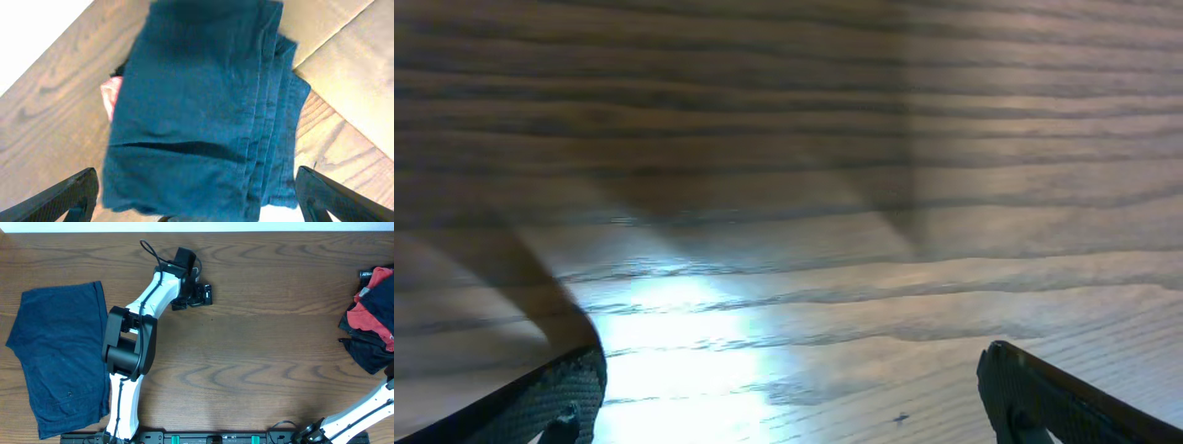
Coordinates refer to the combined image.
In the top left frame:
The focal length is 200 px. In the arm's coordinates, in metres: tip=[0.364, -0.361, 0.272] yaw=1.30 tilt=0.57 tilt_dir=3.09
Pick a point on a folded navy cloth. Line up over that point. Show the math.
Folded navy cloth: pixel (203, 105)
Going straight down, the gripper lands at: (213, 154)
Error right in the image ≈ -0.012 m
Error up in the image ≈ 0.061 m
Image right, in the arm's axes = (cos(yaw), sin(yaw)) = (cos(1.30), sin(1.30)) = (0.267, 0.964)
Image up, in the arm's axes = (-sin(yaw), cos(yaw)) = (-0.964, 0.267)
Move = error right * image right + error up * image up = -0.012 * (0.267, 0.964) + 0.061 * (-0.964, 0.267) = (-0.062, 0.005) m
Target = tip + move = (0.364, -0.361) + (-0.062, 0.005) = (0.302, -0.356) m
Distance to move = sqrt((-0.062)^2 + 0.005^2) = 0.062 m
Lined up before moving (within 0.02 m)? 0.062 >= 0.02, so no
